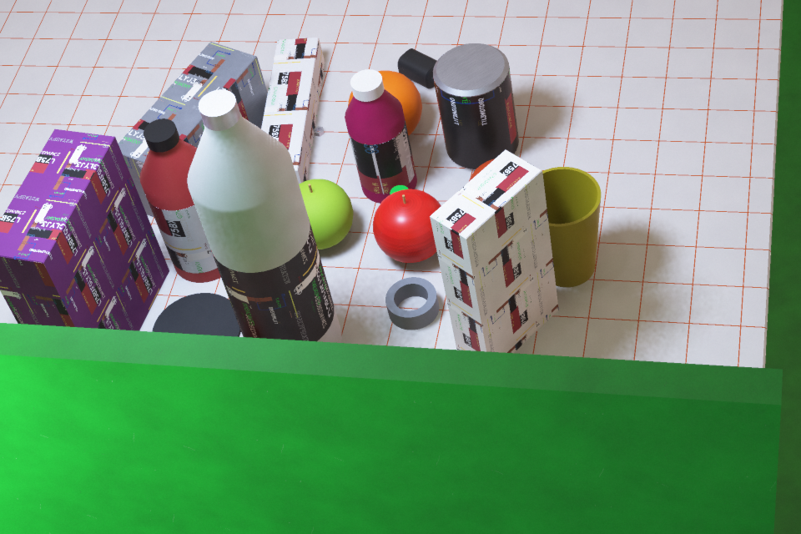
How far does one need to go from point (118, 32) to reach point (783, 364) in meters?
1.126

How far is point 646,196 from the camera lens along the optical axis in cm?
152.8

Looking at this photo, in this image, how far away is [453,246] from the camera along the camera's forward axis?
1.303 m

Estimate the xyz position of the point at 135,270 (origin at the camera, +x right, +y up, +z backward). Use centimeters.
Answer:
(-24.9, -0.4, -148.9)

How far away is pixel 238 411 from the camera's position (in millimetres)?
802

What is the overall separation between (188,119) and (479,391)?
875 millimetres

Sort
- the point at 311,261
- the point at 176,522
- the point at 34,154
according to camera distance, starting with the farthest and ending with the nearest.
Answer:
the point at 34,154 → the point at 311,261 → the point at 176,522

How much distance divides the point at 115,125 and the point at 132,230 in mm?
270

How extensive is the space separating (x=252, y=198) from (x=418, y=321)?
0.253 m

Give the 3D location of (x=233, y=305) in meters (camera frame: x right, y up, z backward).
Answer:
(-0.148, -0.034, -1.398)

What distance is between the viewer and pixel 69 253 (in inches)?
53.82

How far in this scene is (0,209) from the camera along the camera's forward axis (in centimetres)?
165.0

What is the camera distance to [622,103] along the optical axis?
63.53 inches

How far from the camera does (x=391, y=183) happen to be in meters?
1.551

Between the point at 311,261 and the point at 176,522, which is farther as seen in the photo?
the point at 311,261

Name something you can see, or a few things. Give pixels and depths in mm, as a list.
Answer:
- can (476, 103): 1508 mm
- cup (579, 235): 1406 mm

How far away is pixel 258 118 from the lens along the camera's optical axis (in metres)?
1.649

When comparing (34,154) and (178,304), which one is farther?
(34,154)
